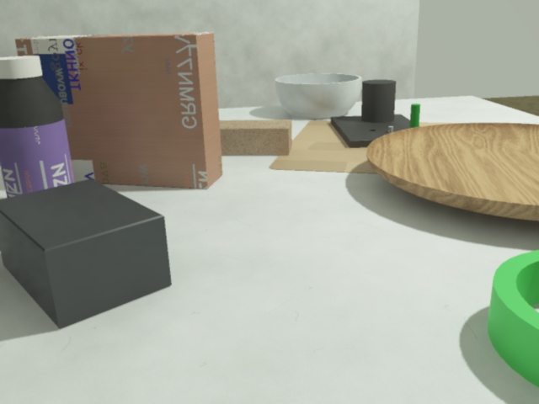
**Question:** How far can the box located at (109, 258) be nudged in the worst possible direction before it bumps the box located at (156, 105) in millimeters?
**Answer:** 107

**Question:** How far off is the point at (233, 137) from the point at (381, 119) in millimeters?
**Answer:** 197

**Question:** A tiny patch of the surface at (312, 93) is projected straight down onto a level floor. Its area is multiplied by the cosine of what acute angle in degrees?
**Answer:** 84

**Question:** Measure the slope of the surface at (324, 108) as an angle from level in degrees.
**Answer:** 60

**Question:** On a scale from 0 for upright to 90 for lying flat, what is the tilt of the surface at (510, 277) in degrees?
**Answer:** 90

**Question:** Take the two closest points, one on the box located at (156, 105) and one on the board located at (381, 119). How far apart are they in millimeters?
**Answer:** 151

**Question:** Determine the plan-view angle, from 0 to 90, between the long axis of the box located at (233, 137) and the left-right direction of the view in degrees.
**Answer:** 7

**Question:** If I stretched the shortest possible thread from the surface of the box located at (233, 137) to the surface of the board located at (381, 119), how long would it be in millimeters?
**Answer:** 59

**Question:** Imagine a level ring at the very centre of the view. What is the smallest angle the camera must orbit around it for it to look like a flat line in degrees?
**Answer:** 20

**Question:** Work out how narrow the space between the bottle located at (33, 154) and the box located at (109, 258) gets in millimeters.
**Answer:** 67

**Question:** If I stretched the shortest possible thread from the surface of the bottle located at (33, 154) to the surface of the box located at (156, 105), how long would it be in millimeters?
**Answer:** 33

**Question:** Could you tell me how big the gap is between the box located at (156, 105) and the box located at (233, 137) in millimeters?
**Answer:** 63

